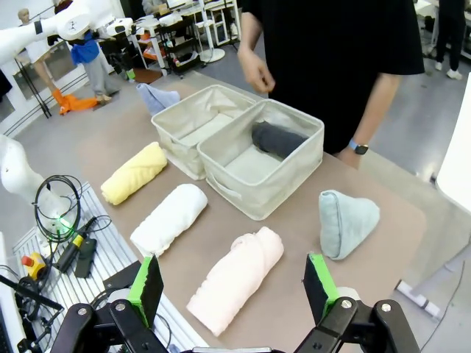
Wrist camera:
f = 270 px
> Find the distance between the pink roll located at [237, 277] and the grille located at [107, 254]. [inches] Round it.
Around 22 inches.
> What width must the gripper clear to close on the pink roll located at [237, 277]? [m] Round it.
Just about 0.10 metres.
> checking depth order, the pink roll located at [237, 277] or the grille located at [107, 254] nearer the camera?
The closer one is the pink roll.
